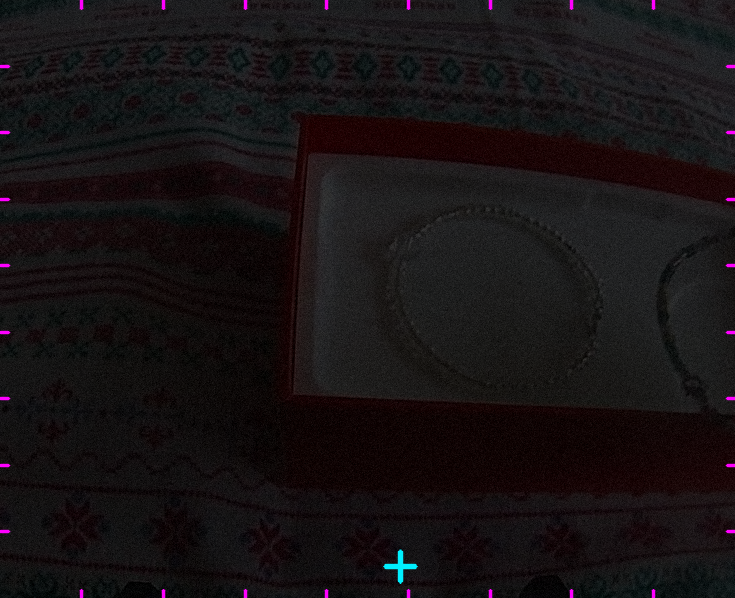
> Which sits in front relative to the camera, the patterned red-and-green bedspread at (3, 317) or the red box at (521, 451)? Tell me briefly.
The red box is nearer.
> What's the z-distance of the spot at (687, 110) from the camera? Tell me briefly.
The spot at (687, 110) sits about 11.3 in away.
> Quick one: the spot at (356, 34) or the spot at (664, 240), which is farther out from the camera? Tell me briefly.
It's the spot at (356, 34).
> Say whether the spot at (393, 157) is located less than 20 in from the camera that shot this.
Yes.
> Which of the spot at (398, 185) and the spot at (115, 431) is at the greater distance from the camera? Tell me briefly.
The spot at (398, 185) is the farther one.
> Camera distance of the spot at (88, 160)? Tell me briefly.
The spot at (88, 160) sits about 9.0 in away.
